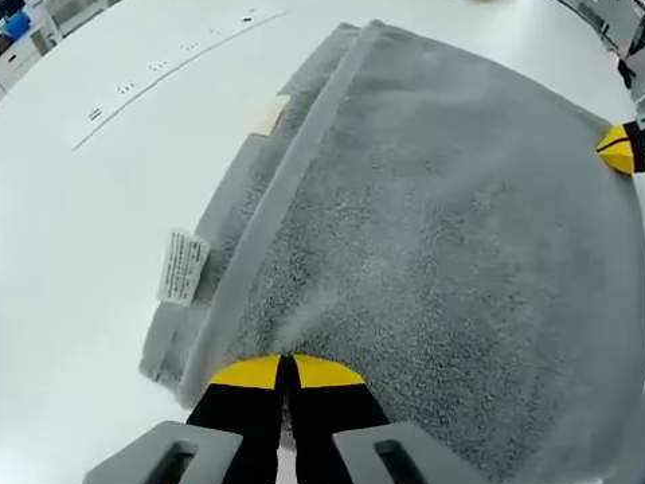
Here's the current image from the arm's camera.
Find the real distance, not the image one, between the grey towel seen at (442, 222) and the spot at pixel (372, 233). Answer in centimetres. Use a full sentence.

Measured point to point, the grey towel seen at (442, 222) and the spot at pixel (372, 233) are 3.9 centimetres apart.

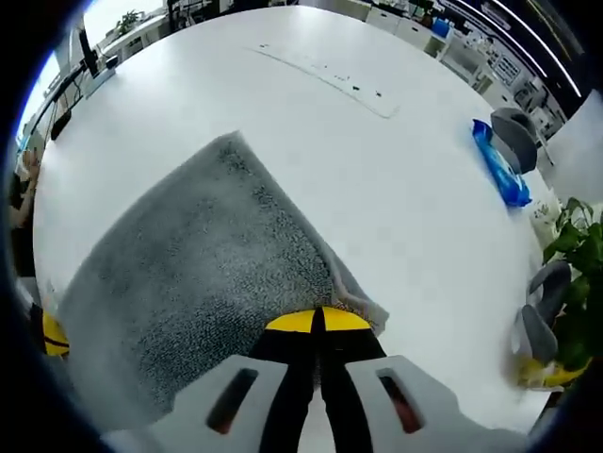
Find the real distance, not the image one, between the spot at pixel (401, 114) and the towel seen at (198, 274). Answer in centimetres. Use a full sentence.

Measured point to point, the spot at pixel (401, 114) and the towel seen at (198, 274) are 28.1 centimetres apart.

